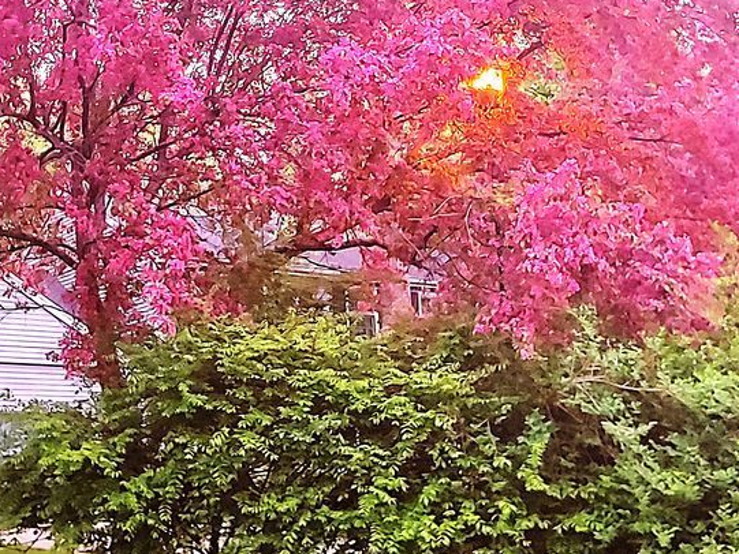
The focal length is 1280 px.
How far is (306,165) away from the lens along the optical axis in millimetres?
8292

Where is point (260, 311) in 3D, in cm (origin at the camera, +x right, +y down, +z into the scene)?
(-81, 25, 955)

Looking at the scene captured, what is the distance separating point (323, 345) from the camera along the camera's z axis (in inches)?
334

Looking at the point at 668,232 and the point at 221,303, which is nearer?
the point at 668,232

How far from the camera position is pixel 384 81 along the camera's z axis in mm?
7988

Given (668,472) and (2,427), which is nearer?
(668,472)

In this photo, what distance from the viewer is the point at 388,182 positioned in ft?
27.8

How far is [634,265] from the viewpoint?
7.88 metres

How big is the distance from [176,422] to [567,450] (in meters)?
2.55

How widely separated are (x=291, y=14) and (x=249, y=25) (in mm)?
324

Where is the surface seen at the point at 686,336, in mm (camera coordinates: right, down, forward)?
(2064, 370, 8747)

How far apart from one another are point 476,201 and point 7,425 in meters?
3.85

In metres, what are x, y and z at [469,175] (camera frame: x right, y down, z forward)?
(0.65, -0.67, 8.44)

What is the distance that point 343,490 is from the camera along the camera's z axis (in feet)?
27.4

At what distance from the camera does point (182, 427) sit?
859 cm

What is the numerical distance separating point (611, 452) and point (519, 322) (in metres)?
1.16

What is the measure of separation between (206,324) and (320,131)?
1.55 m

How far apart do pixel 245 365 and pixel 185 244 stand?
0.88 m

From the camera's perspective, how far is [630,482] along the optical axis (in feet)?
26.6

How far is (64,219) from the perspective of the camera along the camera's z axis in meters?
9.46
